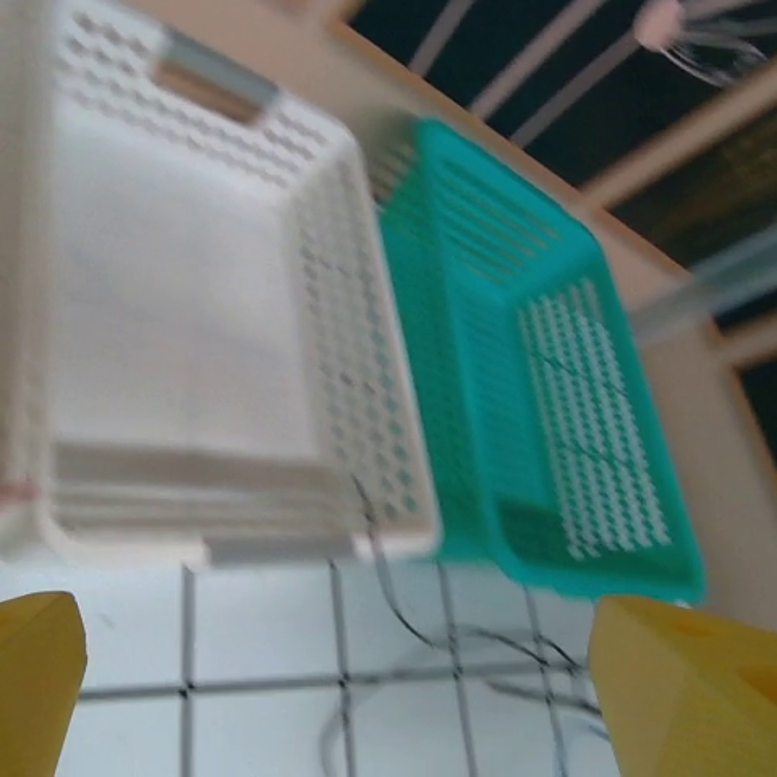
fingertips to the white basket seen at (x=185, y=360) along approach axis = 0.279 meters
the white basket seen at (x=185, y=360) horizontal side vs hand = left
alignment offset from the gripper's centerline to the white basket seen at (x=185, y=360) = left 0.087 meters, down 0.079 meters
